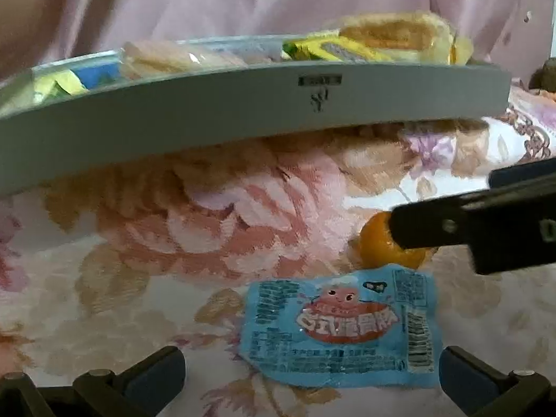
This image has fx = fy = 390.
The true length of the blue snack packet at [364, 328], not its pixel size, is 8.4 cm.
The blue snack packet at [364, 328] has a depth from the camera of 16.4 cm.
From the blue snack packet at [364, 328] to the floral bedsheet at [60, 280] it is 15.6 cm.
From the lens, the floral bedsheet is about 17.6 cm away.
